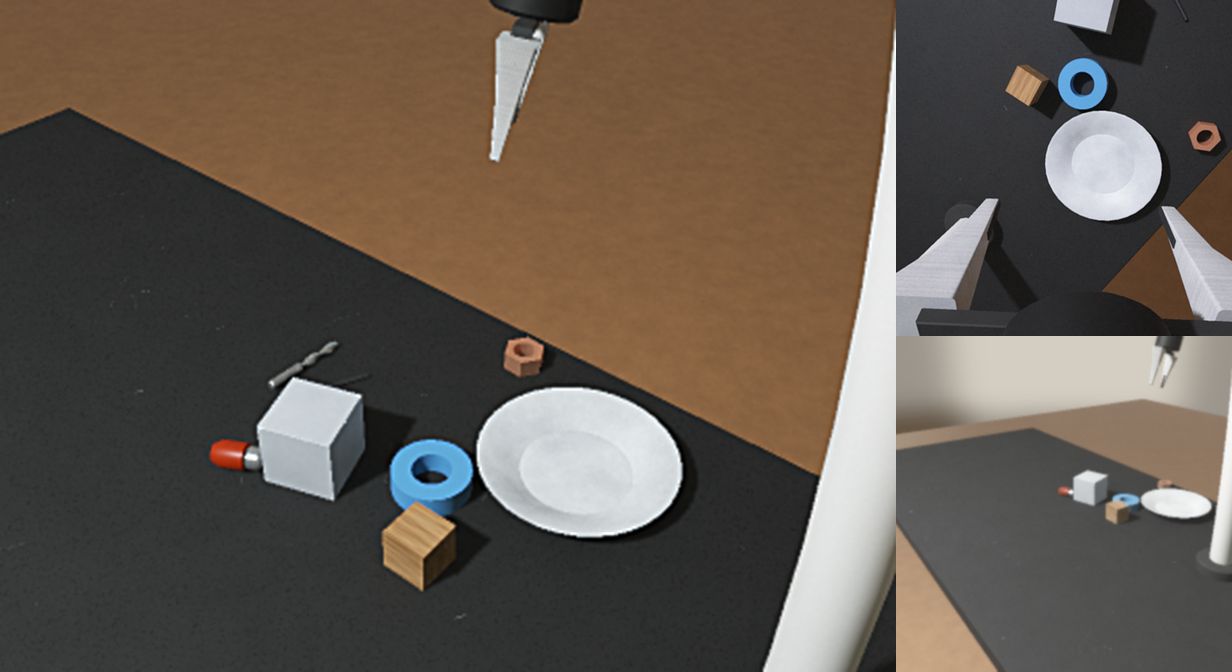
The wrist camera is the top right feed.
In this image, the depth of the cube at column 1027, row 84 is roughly 0.410 m.
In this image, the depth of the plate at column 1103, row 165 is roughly 0.457 m.
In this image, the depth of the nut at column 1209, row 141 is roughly 0.407 m.
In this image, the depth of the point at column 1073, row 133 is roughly 0.442 m.
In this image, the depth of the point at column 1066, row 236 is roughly 0.516 m.
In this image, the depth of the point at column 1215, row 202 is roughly 1.347 m.
